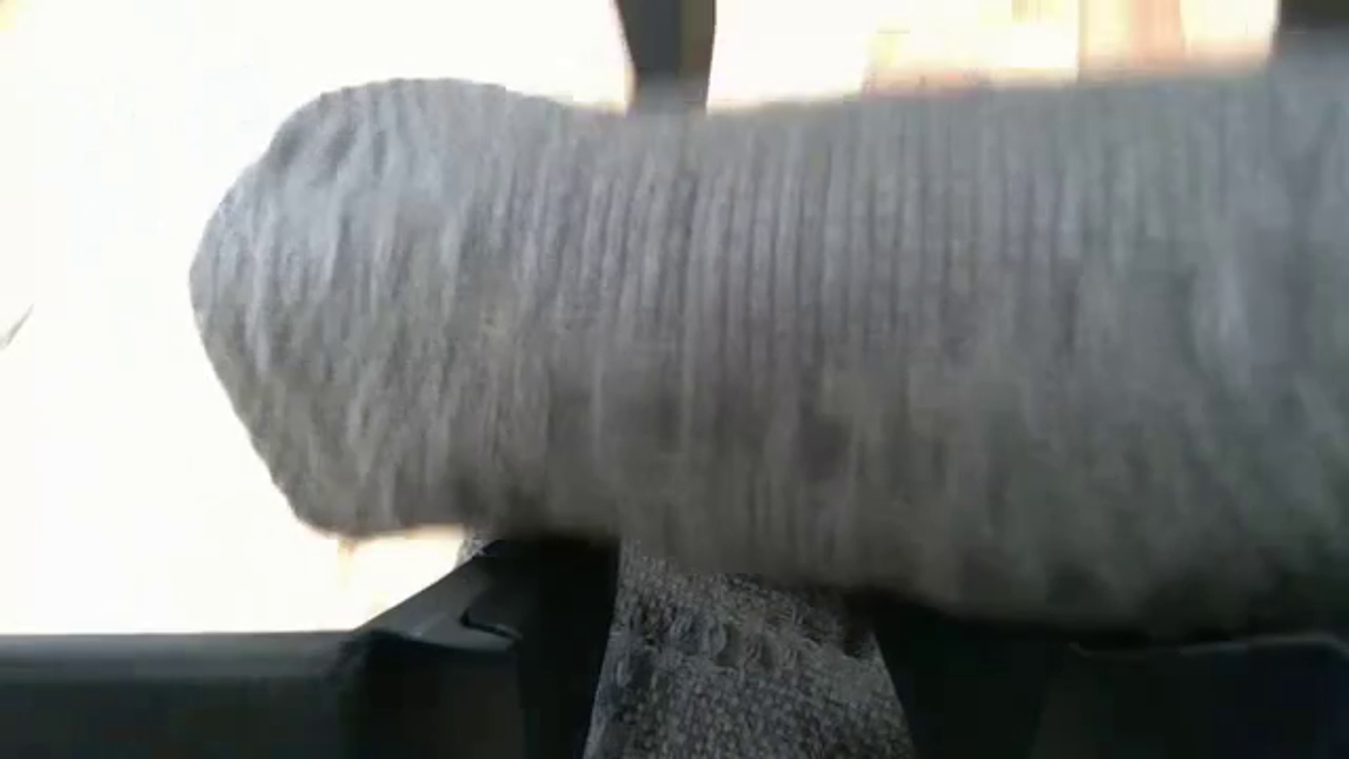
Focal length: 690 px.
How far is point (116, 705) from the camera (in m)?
0.034
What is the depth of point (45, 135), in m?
0.243
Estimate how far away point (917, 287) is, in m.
0.058
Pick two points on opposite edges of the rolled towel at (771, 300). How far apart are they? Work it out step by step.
Actual size ≈ 4.5 cm
Opposite edges: (767, 111), (777, 577)
Size in the image = √((777 − 767)² + (577 − 111)²) = 466 px
